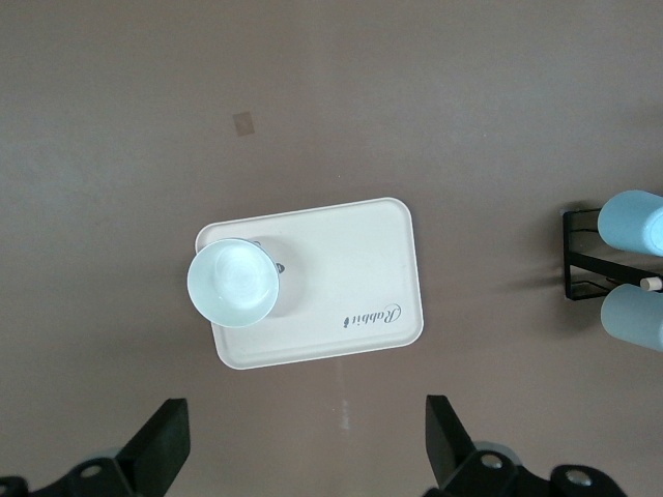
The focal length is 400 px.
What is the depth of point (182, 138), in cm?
55.1
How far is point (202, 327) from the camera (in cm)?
59.5
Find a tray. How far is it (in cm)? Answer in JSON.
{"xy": [352, 269], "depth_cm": 58.2}
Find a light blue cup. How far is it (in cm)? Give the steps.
Position in the image: (632, 222)
Edge pixels: (629, 191), (629, 252)
Span in the image = 252 - 191 = 61 px
Actual span: about 7.4 cm
Depth = focal length * actual span / span in the image = 400 * 7.4 / 61 = 48.5 cm
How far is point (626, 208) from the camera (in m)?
0.462
